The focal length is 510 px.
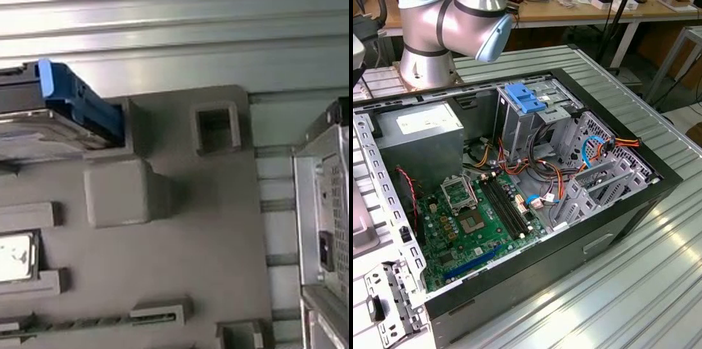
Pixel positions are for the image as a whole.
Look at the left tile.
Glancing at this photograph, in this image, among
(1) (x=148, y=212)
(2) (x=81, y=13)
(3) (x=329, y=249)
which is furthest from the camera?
(2) (x=81, y=13)

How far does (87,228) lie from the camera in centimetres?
37.4

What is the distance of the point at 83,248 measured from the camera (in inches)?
14.71

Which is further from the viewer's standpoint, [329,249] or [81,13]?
[81,13]

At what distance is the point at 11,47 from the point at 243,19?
174 mm

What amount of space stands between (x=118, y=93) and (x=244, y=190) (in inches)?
4.63

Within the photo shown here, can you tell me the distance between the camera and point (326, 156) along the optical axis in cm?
30.1

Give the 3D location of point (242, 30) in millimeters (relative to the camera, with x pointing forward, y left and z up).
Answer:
(375, -50, 107)

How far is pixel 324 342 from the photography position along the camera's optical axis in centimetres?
26.9

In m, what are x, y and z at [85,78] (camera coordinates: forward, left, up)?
(0.388, 0.065, 0.071)

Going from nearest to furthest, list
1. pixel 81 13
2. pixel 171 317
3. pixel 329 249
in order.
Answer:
pixel 329 249
pixel 171 317
pixel 81 13

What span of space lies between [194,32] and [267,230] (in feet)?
0.512

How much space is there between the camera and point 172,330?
0.363 metres

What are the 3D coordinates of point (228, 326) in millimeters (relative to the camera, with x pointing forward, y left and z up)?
(350, -38, -106)

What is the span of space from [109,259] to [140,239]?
26 millimetres

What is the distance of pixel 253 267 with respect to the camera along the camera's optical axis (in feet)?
1.178

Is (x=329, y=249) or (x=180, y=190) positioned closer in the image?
(x=329, y=249)

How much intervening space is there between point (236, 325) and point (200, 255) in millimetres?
55

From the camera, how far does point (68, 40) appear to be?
15.40 inches

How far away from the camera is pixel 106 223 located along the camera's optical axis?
0.232 m

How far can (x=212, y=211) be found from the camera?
364 millimetres

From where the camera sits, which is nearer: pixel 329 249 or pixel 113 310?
pixel 329 249

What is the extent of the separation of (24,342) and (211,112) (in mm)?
211
